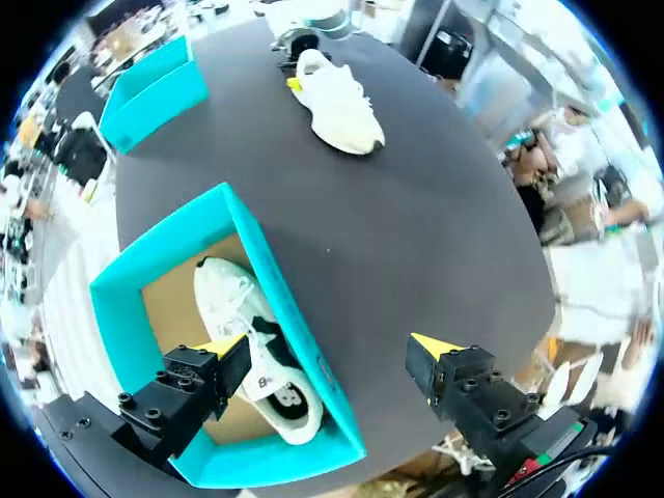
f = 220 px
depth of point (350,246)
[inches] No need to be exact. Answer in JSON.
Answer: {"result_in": 14}
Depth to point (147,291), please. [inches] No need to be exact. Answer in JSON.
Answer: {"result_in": 12}
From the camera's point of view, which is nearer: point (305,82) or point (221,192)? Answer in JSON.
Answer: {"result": "point (221,192)"}
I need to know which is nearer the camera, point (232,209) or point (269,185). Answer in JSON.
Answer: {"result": "point (232,209)"}
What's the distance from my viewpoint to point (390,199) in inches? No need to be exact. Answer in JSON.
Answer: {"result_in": 15}
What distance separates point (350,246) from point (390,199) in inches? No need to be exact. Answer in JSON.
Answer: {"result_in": 5}
